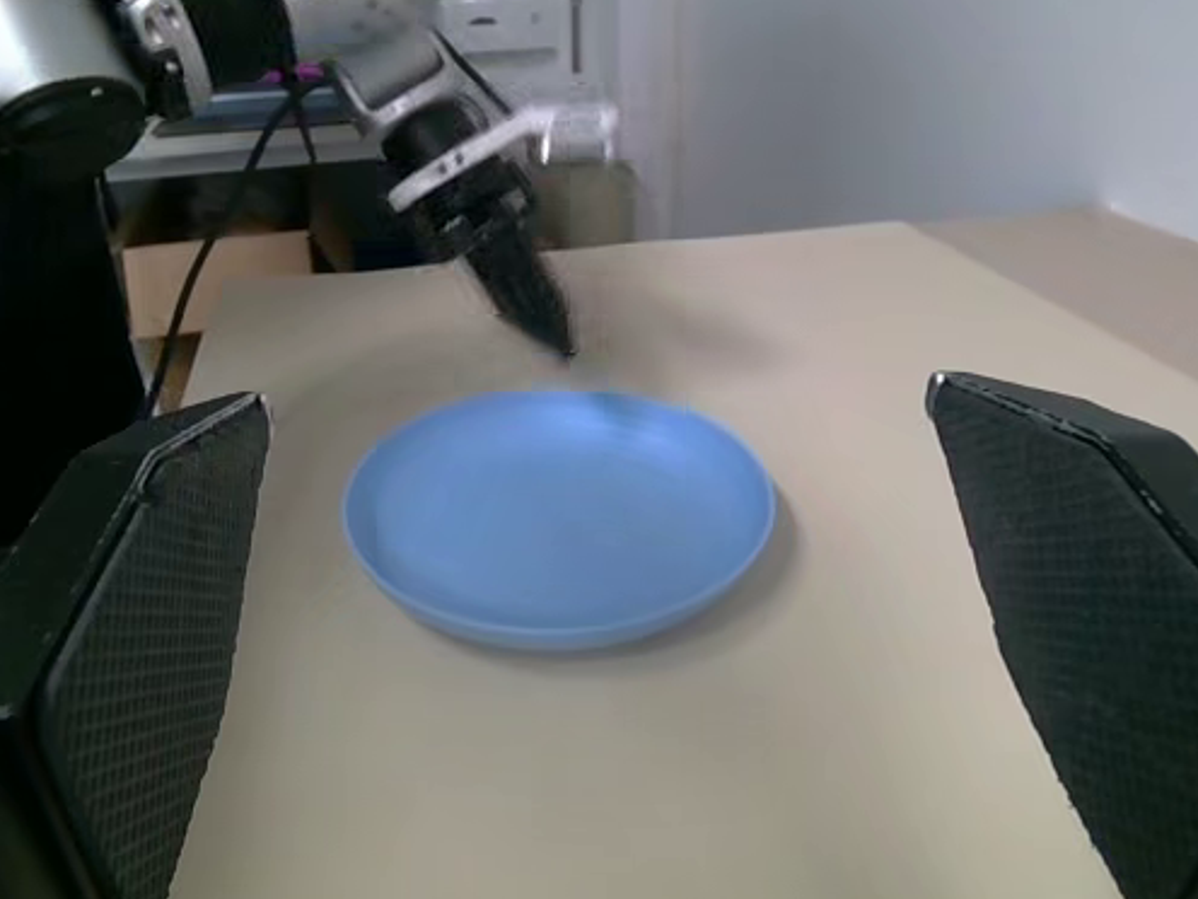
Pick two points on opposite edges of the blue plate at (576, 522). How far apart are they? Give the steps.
Real size ≈ 16.7 cm
Edges: (346, 522), (771, 522)
Size in the image = 771 - 346 = 425 px
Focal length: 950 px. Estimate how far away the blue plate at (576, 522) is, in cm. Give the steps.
Distance = focal length * real size / size in the image = 950 * 16.7 / 425 = 37.3 cm
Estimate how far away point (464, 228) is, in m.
0.448
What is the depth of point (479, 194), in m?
0.444
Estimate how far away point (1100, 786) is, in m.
0.074
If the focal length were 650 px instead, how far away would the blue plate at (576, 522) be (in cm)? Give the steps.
Distance = focal length * real size / size in the image = 650 * 16.7 / 425 = 25.5 cm
